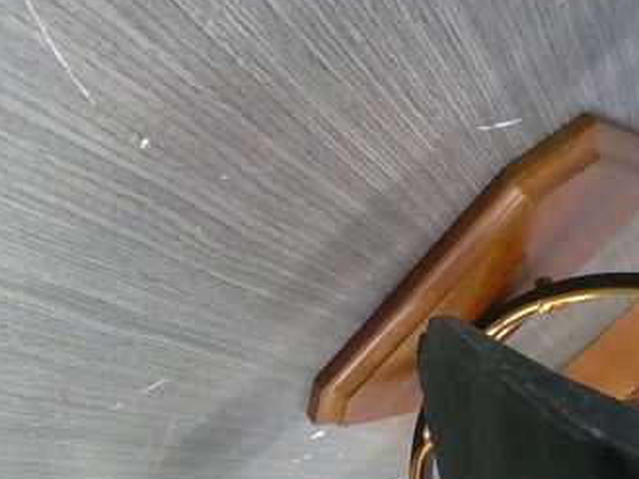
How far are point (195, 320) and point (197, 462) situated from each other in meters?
0.141

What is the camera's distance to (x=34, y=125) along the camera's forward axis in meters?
0.179

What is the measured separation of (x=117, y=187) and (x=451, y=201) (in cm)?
16.9

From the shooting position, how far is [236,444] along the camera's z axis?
413mm

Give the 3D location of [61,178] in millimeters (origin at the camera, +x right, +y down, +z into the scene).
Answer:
(-69, -16, 198)

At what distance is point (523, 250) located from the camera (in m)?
0.384

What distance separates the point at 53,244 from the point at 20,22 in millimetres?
76

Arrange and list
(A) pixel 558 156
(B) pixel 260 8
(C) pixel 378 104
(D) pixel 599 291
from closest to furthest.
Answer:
(B) pixel 260 8
(C) pixel 378 104
(A) pixel 558 156
(D) pixel 599 291

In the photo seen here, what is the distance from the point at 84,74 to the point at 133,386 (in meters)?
0.160

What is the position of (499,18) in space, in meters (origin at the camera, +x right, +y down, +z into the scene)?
(0.058, -0.072, 0.259)

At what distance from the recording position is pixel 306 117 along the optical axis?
9.42 inches

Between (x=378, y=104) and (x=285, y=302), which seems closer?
(x=378, y=104)

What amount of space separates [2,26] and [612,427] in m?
0.137

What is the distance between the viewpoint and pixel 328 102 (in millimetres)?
239

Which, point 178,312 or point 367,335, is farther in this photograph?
point 367,335

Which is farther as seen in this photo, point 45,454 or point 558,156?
point 558,156

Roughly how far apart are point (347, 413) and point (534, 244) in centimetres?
13.2

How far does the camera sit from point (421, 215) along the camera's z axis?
0.333 m

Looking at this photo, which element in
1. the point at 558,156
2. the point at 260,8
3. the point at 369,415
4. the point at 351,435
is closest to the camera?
the point at 260,8

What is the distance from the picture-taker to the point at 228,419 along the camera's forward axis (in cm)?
38.1

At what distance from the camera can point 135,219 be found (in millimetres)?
228

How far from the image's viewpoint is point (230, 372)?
0.343 meters

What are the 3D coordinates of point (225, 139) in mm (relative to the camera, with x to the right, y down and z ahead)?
(-28, -30, 224)
